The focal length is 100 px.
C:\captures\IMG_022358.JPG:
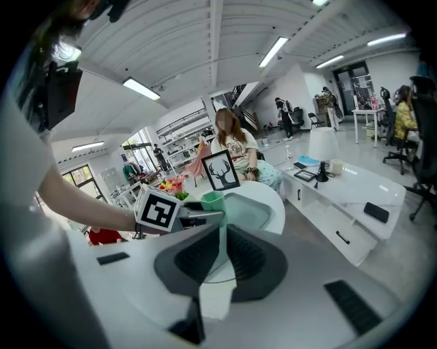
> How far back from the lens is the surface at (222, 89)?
about 318 centimeters
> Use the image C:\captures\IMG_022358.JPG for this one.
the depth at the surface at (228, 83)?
about 309 centimeters
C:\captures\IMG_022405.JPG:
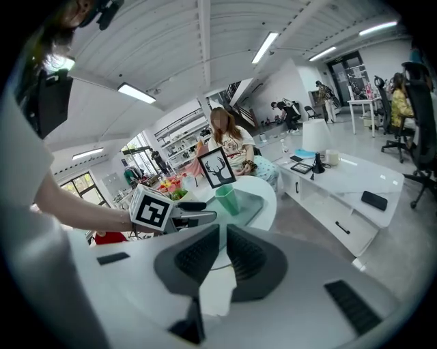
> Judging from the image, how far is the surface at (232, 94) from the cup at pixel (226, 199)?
about 666 centimeters
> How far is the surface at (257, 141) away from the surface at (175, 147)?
about 320 centimeters
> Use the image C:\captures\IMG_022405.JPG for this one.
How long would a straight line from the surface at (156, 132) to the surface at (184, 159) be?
about 225 centimeters
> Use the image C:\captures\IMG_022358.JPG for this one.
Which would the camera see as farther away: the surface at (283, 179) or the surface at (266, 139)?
the surface at (266, 139)
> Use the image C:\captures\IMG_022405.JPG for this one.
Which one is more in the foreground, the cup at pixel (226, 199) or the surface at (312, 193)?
the cup at pixel (226, 199)
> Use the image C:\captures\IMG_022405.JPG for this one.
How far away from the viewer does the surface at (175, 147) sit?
about 333 centimeters
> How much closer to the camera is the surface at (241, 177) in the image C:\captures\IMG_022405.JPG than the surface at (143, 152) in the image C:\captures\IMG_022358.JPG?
364 centimeters
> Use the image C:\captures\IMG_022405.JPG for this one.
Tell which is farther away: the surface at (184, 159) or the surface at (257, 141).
the surface at (257, 141)
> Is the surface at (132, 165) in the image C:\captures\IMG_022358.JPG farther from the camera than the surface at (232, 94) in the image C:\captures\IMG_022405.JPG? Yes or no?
no
